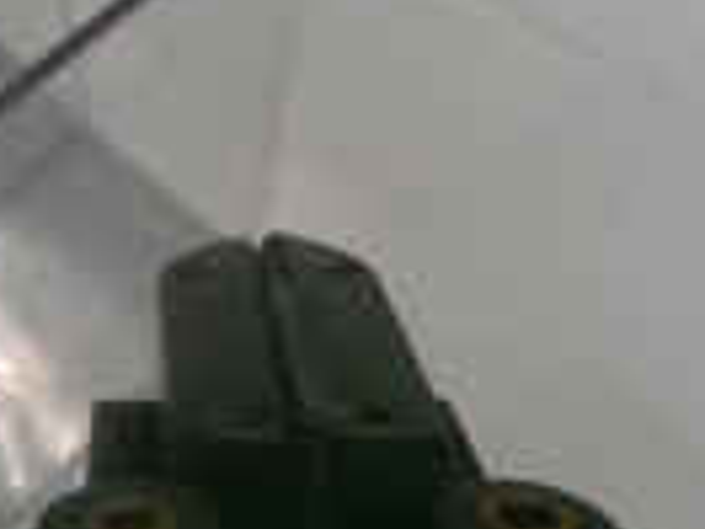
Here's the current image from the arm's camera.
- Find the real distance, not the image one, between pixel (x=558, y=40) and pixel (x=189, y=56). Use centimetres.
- ~12 centimetres
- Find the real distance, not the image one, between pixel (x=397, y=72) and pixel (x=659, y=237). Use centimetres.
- ~5 centimetres
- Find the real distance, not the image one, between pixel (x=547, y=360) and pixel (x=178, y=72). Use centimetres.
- ~9 centimetres
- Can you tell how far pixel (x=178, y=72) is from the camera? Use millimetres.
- ~113 millimetres
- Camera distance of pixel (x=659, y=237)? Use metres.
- ~0.20 metres
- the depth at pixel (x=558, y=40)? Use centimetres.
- ~21 centimetres
